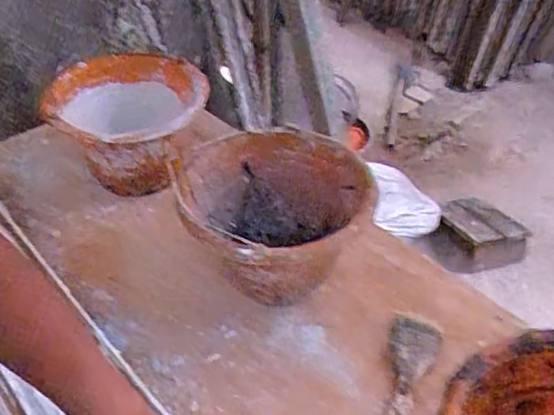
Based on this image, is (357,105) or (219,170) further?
(357,105)

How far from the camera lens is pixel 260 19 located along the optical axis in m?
1.284

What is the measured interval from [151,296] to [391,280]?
0.346m

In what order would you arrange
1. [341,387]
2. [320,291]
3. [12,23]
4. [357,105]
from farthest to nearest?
[357,105]
[12,23]
[320,291]
[341,387]

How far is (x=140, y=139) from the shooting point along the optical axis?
774 mm

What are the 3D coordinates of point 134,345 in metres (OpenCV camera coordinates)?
(-0.186, 0.180, 0.695)

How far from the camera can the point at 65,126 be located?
31.16 inches

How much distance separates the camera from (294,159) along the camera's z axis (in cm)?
75.0

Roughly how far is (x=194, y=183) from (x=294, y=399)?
296 mm

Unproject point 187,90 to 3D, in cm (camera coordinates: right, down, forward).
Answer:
(-14.9, -19.3, 88.2)

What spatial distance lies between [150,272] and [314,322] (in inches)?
9.81

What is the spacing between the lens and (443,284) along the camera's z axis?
2.512ft

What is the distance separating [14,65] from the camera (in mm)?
1093

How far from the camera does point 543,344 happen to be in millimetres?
505

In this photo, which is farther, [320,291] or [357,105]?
[357,105]

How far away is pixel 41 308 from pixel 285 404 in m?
0.306

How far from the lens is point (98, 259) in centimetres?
80.6

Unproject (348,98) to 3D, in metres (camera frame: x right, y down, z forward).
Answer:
(0.244, -0.371, 1.817)

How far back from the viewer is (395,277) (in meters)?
0.786

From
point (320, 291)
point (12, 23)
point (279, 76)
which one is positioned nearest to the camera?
point (320, 291)

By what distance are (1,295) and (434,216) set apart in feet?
4.958

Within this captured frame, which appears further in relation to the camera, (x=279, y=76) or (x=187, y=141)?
(x=279, y=76)

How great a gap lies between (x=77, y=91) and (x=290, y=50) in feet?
1.957
